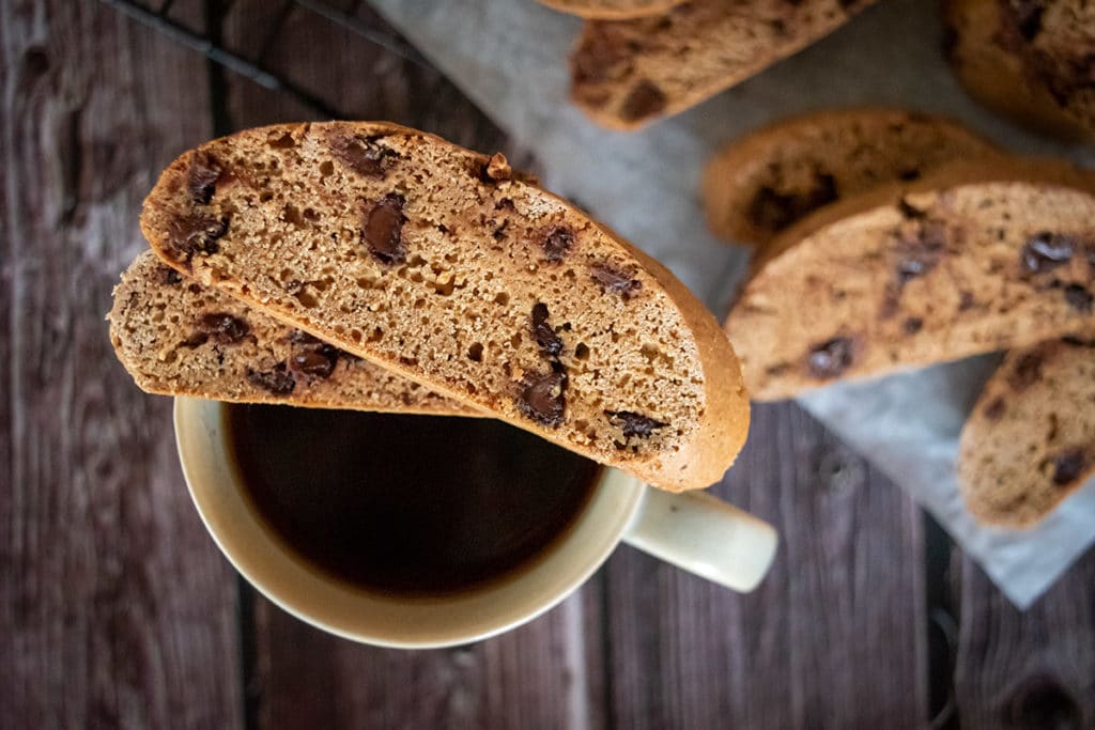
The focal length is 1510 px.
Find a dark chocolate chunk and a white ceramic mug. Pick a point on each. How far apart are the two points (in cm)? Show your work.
Dark chocolate chunk: pixel (385, 229), depth: about 27.3 cm
White ceramic mug: pixel (473, 608), depth: about 29.1 cm
Gap across the image: about 7.3 cm
Depth gap = 29.1 - 27.3 = 1.8 cm
Total distance = sqrt(gap across the image^2 + depth gap^2) = sqrt(7.3^2 + 1.8^2) = 7.5 cm
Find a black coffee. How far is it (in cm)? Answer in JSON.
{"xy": [405, 494], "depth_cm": 30.1}
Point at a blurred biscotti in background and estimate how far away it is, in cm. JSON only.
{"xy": [823, 166], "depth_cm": 33.7}
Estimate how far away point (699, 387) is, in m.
0.268
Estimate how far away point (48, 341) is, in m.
0.332
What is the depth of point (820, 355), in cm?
33.3
